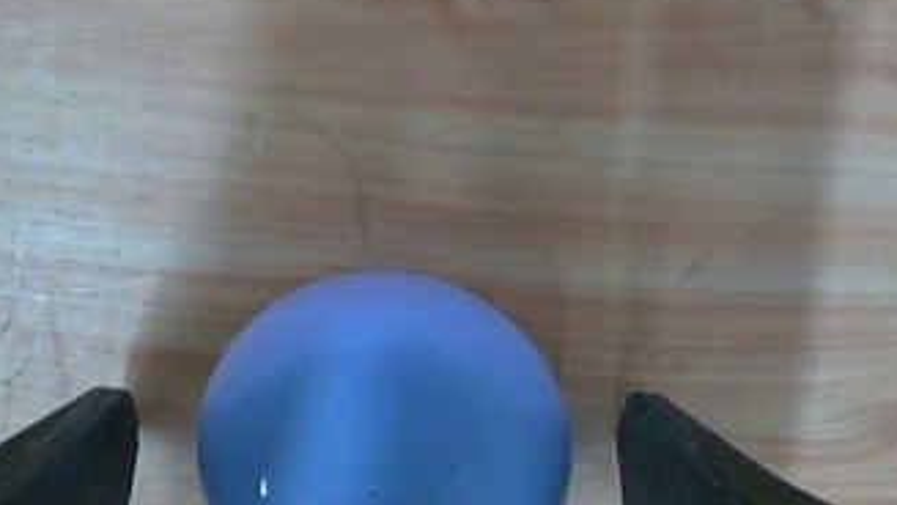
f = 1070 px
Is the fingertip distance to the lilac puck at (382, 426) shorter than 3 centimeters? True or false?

True

